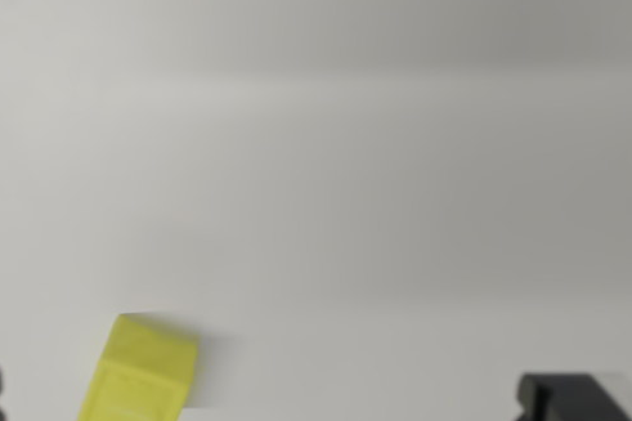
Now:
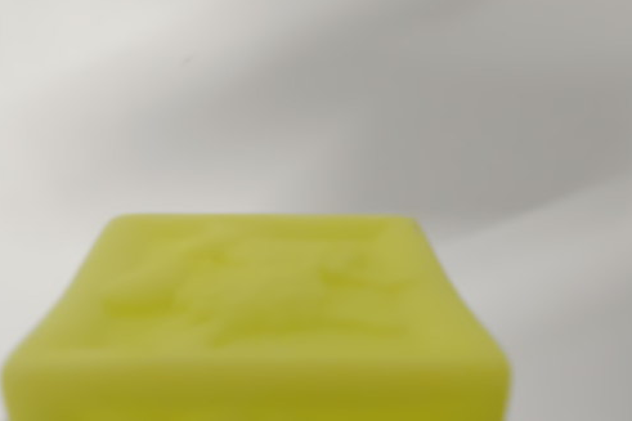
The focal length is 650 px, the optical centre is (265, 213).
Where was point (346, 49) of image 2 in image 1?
[203, 308]
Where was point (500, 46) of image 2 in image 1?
[270, 331]
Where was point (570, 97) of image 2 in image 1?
[294, 363]
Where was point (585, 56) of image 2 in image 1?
[305, 348]
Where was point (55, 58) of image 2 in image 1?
[68, 264]
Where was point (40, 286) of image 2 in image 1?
[13, 358]
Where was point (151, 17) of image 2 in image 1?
[120, 263]
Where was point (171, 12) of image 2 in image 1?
[130, 265]
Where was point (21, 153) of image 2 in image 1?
[32, 297]
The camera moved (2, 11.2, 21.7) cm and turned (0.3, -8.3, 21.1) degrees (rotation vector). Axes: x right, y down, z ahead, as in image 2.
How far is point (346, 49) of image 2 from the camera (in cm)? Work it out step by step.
In image 1: (203, 308)
Lens distortion: small
With the camera's turn undone = (203, 308) rotated by (-0.3, 8.3, -21.1) degrees = (334, 310)
Disparity in y = 310 - 49 = 261 px
Pixels from centre = 310 - 213 = 97 px
Depth = (focal length · move down - pixels from centre · move ahead) / disparity = (650 · 11.2 - 97 · 21.7) / 261 = (7280 - 2104.9) / 261 = 5175.1 / 261 = 19.8 cm
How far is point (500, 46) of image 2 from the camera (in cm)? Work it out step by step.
In image 1: (270, 331)
Lens distortion: small
With the camera's turn undone = (270, 331) rotated by (-0.3, 8.3, -21.1) degrees = (407, 309)
Disparity in y = 309 - 46 = 263 px
Pixels from centre = 309 - 213 = 96 px
Depth = (focal length · move down - pixels from centre · move ahead) / disparity = (650 · 11.2 - 96 · 21.7) / 263 = (7280 - 2083.2) / 263 = 5196.8 / 263 = 19.8 cm
